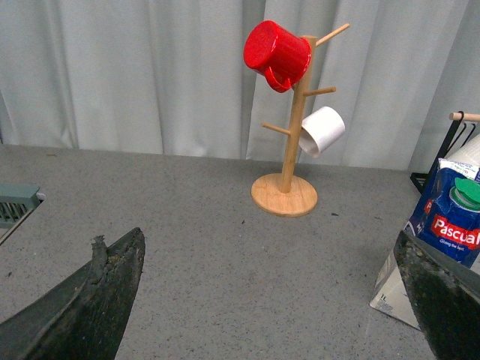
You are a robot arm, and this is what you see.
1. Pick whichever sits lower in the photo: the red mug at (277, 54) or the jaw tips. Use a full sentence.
In the photo, the jaw tips appear lower than the red mug at (277, 54).
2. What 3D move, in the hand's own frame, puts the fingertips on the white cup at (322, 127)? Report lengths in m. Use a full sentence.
You'd move 0.133 m to the right, 0.105 m down and 0.411 m forward.
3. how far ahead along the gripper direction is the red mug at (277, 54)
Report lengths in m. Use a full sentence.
The forward distance from the fingertips along the gripper's axis to the red mug at (277, 54) is 0.343 m.
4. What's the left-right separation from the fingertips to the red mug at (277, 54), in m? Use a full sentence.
The side-to-side move that centers the gripper on the red mug at (277, 54) is 0.041 m to the right.
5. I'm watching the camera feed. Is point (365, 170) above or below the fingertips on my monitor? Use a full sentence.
Point (365, 170) appears above the fingertips in the shot.
